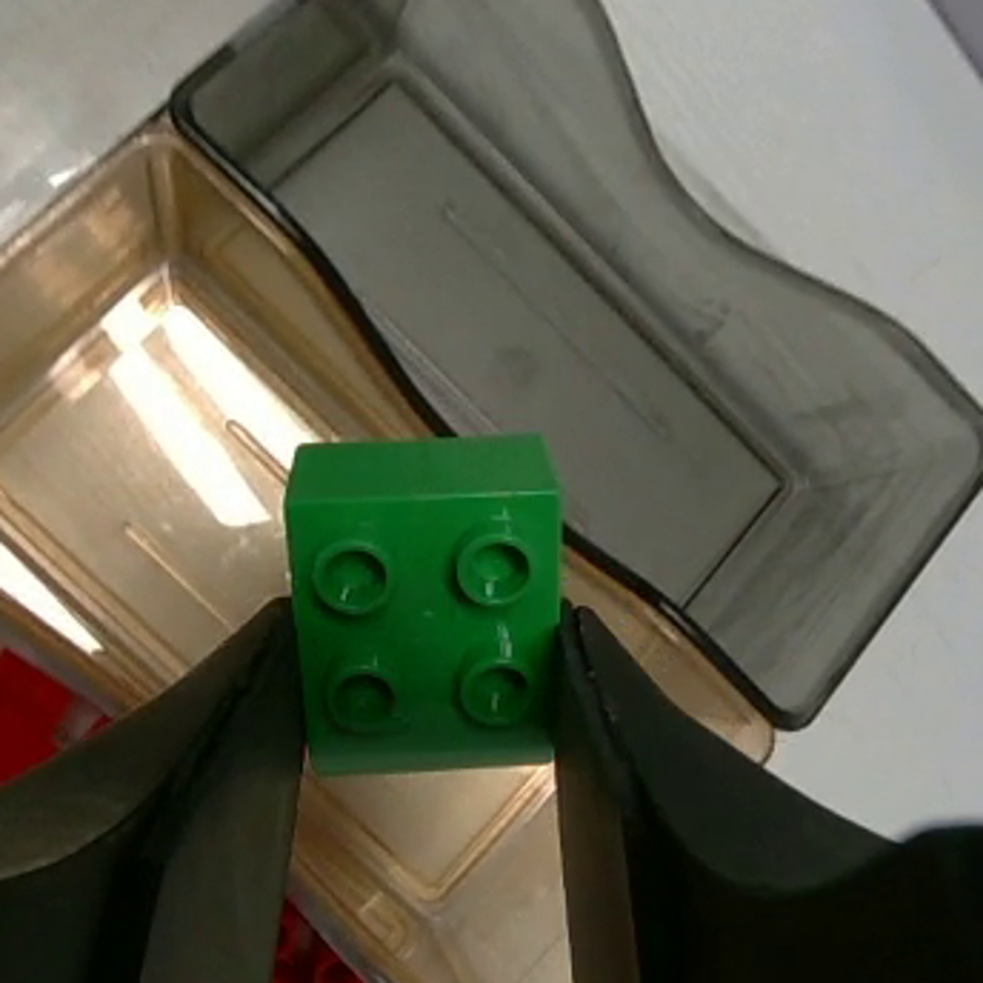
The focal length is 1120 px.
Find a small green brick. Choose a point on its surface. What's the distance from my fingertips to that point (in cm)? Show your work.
Where the fingertips would meet: at (433, 630), depth ≈ 14.9 cm
Small green brick: at (427, 544), depth ≈ 13.2 cm
Ahead = object depth - fingertip depth = 13.2 - 14.9 = -1.7 cm
Right of the fingertips ≈ 0.0 cm
Down from the fingertips ≈ -1.2 cm
Total distance = √(ahead² + right² + down²) = √((-1.7)² + 0.0² + (-1.2)²) = 2.1 cm
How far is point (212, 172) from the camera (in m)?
0.19
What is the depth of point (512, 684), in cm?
13.9
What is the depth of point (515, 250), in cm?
27.1
